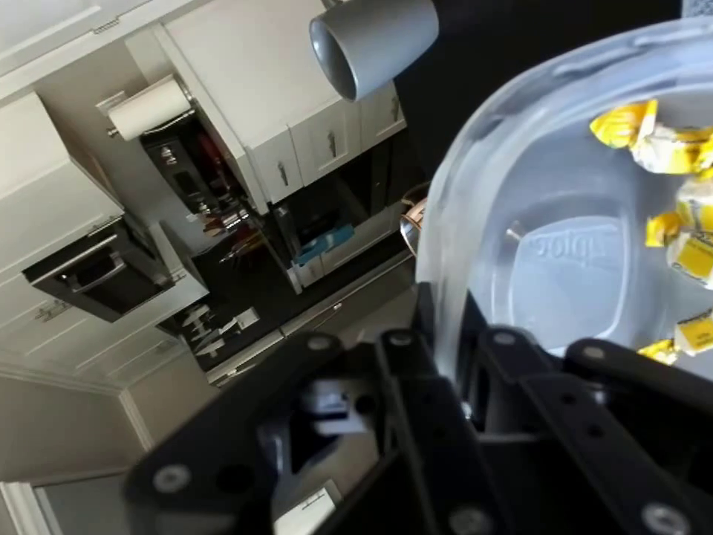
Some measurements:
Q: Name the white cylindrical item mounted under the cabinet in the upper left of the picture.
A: a paper towel roll
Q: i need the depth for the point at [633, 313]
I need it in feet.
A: 0.7 feet
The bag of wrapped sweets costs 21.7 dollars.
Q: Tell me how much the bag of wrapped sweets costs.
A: The bag of wrapped sweets costs 21.7 dollars.
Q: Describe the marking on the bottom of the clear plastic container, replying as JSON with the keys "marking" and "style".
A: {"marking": "lettering", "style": "raised, same colour as the plastic"}
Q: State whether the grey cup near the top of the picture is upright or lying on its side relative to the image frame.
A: tilted on its side
